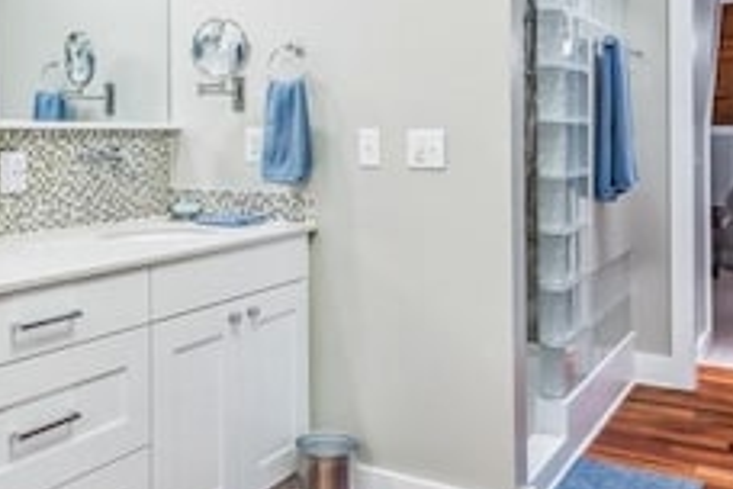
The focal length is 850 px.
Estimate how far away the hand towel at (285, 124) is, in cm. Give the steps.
Edge pixels: (285, 77), (285, 186)
Real size ≈ 34.8 cm
Apparent size = 186 − 77 = 109 px
Distance from the camera = focal length × real size / apparent size = 850 × 34.8 / 109 = 271.4 cm
